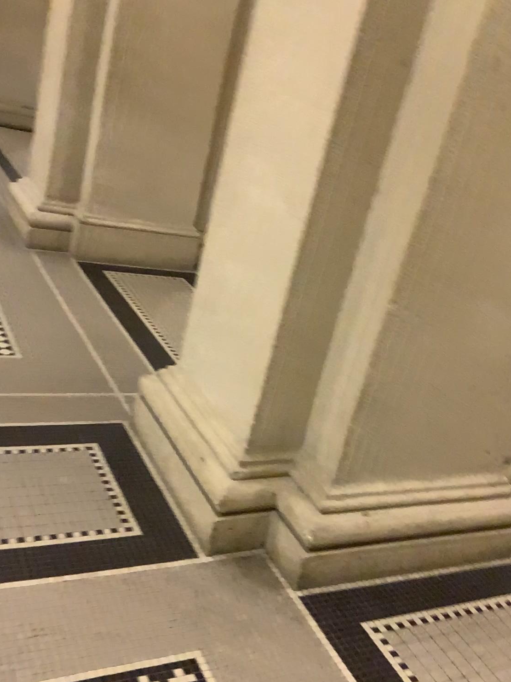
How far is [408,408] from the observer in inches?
78.0

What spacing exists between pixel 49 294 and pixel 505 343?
2249mm

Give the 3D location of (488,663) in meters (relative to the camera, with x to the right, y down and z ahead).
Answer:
(0.59, 0.81, 1.83)

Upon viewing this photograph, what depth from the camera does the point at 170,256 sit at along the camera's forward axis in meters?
4.31

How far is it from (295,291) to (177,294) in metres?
2.16

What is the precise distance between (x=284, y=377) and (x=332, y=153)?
60 cm

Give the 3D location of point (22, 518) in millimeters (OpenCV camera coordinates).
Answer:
(-613, 467, 1948)

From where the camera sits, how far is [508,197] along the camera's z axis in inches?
71.8

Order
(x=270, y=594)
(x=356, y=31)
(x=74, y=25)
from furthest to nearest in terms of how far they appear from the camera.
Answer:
(x=74, y=25) > (x=270, y=594) > (x=356, y=31)

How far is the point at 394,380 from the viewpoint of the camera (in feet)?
6.28

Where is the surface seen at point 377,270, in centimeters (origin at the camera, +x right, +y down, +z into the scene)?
(30, -17, 181)

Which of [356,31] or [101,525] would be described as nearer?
[356,31]

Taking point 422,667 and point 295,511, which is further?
point 295,511

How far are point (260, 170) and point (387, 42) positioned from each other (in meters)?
0.47

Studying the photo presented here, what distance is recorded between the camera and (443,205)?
173cm

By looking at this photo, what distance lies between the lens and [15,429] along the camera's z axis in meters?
2.34

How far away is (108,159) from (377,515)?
2727 millimetres

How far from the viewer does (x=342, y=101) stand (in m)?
1.70

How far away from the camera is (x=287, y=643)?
1.75 m

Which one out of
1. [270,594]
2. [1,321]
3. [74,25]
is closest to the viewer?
[270,594]

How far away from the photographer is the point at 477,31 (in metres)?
1.59

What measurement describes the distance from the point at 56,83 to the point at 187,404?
249cm

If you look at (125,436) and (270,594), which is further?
(125,436)
